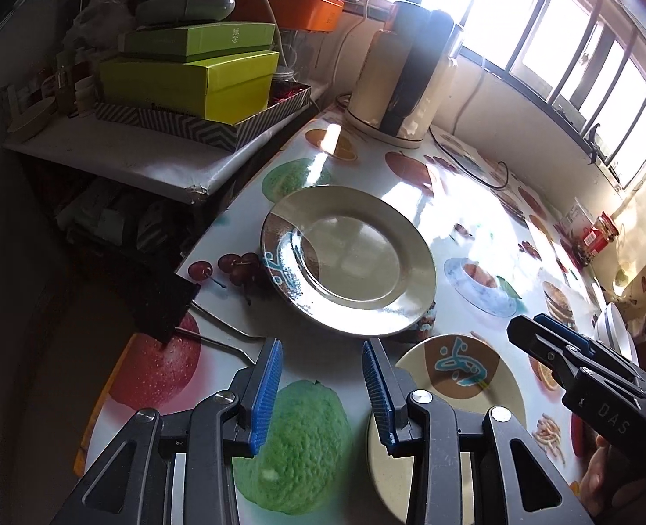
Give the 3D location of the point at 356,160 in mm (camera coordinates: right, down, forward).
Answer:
(43, -132, 328)

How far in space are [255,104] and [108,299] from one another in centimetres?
79.9

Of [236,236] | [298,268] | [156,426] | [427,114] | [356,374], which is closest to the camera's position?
[156,426]

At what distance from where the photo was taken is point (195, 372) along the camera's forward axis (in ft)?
0.480

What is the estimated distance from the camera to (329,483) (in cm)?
12.4

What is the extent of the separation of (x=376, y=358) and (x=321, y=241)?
0.451ft

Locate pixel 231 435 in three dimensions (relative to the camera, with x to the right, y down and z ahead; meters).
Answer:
(-0.026, 0.049, 0.063)

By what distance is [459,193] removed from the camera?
35.6 centimetres

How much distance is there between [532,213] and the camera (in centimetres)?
43.9

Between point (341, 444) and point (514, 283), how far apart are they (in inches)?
10.99

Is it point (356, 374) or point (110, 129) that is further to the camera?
point (110, 129)

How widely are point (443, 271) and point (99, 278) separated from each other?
3.397 ft

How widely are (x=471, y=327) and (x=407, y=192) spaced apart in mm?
176

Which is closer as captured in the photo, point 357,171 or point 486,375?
point 486,375

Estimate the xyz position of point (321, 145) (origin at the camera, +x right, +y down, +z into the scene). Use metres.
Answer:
(-0.002, -0.152, 0.328)

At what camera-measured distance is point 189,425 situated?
62 mm

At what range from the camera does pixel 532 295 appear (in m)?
0.274

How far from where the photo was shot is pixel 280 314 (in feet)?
0.606

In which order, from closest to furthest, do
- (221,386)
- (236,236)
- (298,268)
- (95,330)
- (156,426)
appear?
1. (156,426)
2. (221,386)
3. (298,268)
4. (236,236)
5. (95,330)

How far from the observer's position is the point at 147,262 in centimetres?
46.3

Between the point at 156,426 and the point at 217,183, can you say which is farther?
the point at 217,183

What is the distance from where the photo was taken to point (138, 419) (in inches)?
2.30
